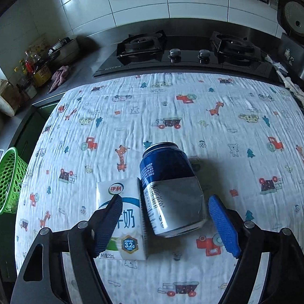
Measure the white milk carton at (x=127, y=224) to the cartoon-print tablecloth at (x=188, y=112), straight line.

9.0 in

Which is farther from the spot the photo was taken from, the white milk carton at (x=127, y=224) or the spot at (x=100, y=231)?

the white milk carton at (x=127, y=224)

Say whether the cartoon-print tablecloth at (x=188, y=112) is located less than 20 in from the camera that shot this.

yes

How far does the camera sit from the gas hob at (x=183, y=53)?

18.0 in

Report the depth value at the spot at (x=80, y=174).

9.9 in

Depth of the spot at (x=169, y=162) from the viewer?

6.5 in

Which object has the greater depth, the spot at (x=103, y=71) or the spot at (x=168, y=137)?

the spot at (x=103, y=71)

